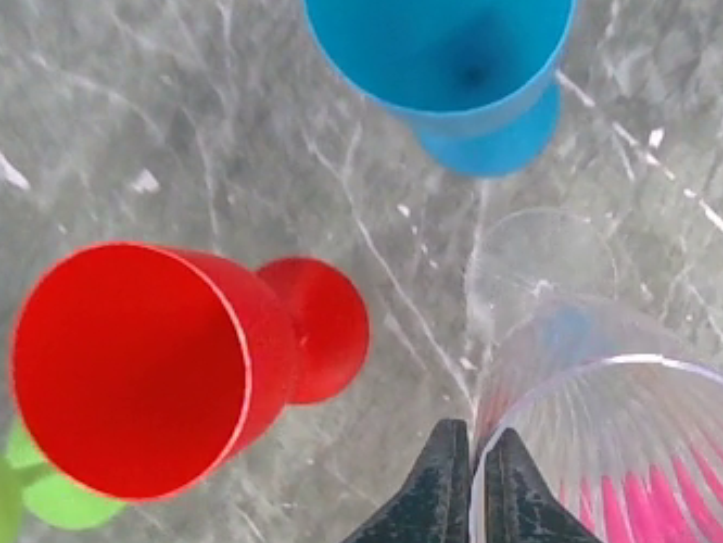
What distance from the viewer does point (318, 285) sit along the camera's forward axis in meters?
0.437

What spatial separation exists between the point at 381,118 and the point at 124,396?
188mm

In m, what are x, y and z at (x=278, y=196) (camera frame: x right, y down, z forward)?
(-0.040, -0.037, 0.446)

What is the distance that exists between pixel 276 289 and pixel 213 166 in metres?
0.072

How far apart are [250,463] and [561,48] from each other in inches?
11.14

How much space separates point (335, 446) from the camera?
1.441 ft

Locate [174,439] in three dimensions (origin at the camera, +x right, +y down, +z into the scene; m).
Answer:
(-0.068, 0.063, 0.325)

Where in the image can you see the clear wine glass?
(663, 461)

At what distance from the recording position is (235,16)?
0.451 meters

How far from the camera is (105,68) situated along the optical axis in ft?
1.533

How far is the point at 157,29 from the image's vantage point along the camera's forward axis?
46.1 centimetres

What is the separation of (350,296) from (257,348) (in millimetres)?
154

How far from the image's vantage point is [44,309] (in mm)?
299

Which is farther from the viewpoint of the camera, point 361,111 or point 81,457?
point 361,111

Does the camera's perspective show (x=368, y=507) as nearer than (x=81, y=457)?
No

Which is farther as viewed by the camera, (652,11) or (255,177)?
(255,177)

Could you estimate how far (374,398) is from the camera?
43.5cm

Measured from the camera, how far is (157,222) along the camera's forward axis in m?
0.461
